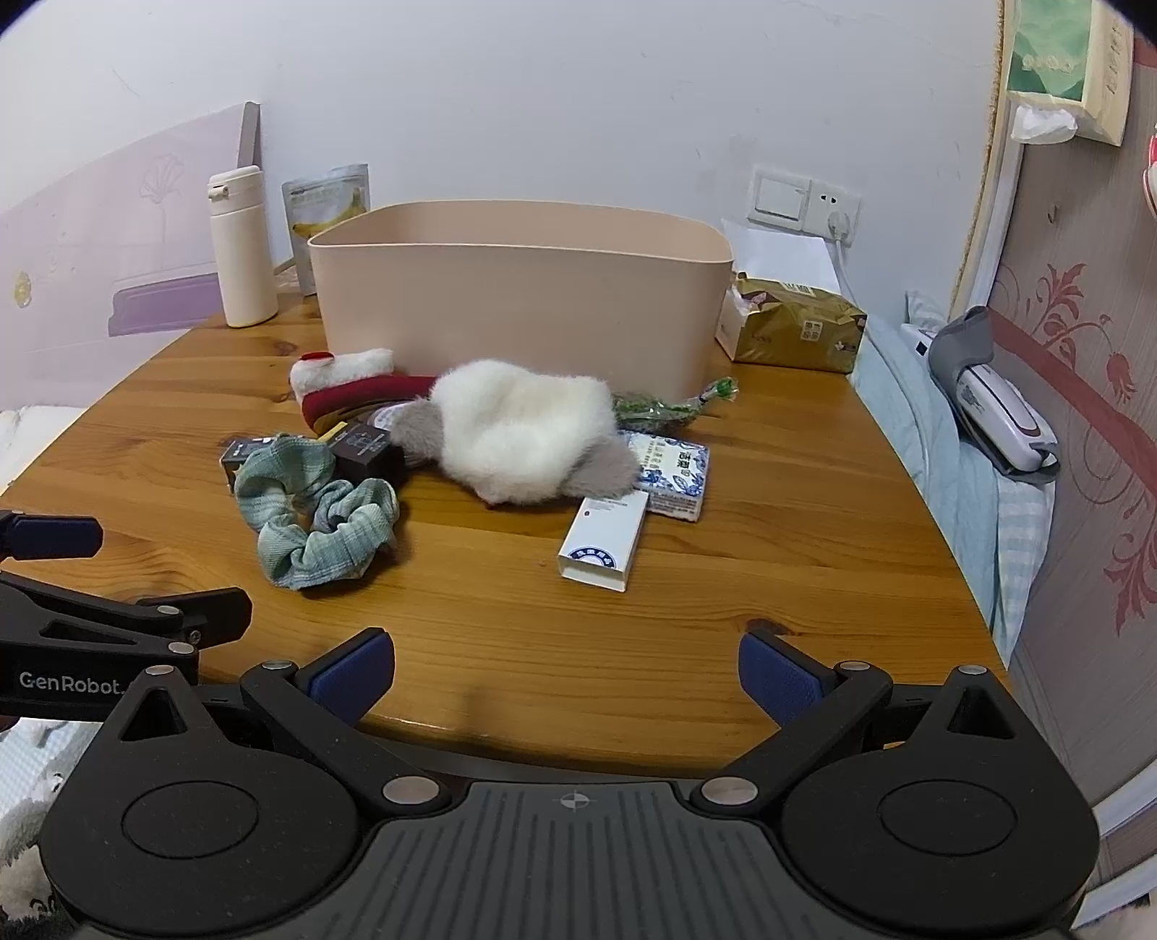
What's smaller in real life, the white flask or the white box at (596,553)? Answer in JSON.
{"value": "white box"}
If the robot picked up the white flask, which way would it have to carry it in the image to reach the white box at (596,553), down or up? Answer in JSON.
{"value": "down"}
So to get the white flask to the fluffy white plush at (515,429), are we moving it closer to the camera or farther from the camera? Answer in JSON.
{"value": "closer"}
Determine whether the white flask must move left or right to become horizontally centred in the image. Answer in JSON.
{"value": "right"}
Seen from the camera, does the white flask have to move closer or farther to get over to the white box at (596,553)? Answer in JSON.
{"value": "closer"}
Image-space vertical direction needed to move the white flask onto the fluffy white plush: up or down? Answer in JSON.
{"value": "down"}
